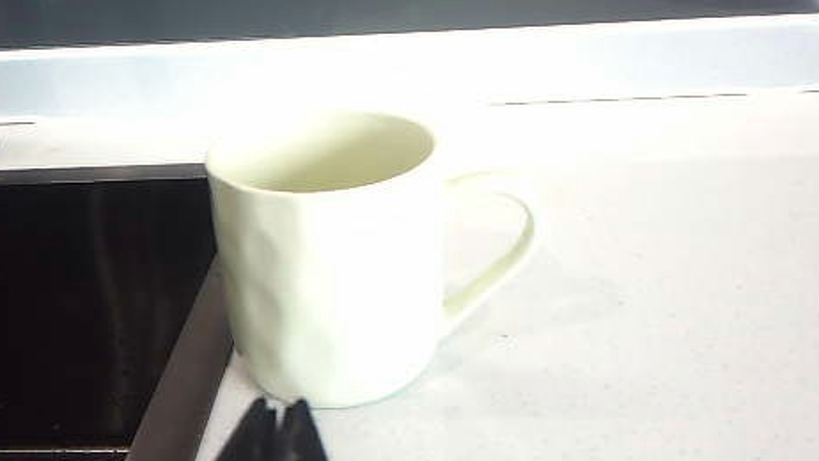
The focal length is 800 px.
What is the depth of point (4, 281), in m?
0.448
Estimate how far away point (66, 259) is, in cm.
45.7
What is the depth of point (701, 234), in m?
0.410
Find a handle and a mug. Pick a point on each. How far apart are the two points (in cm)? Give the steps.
Handle: pixel (474, 295), depth ≈ 31.7 cm
Mug: pixel (327, 201), depth ≈ 26.8 cm
Gap in the image plane ≈ 7.0 cm
Depth gap = 31.7 − 26.8 = 4.9 cm
Total distance = √(gap in the image plane² + depth gap²) = √(7.0² + 4.9²) = 8.5 cm
